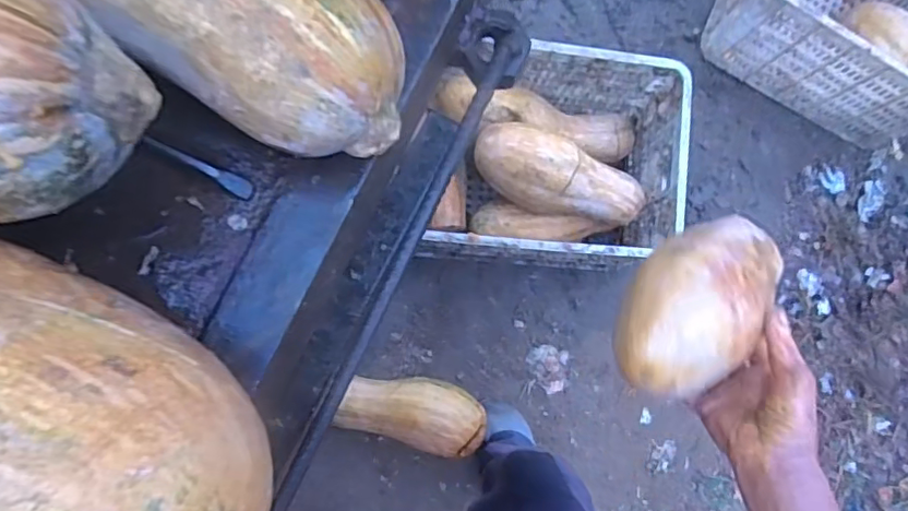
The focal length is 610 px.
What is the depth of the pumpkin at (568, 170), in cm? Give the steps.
Edge pixels: (474, 146), (643, 208)
Real size ≈ 33.2 cm
Size in pixels = √((643 − 474)² + (208 − 146)²) = 180 px
Distance = focal length × real size / size in pixels = 610 × 33.2 / 180 = 112.5 cm
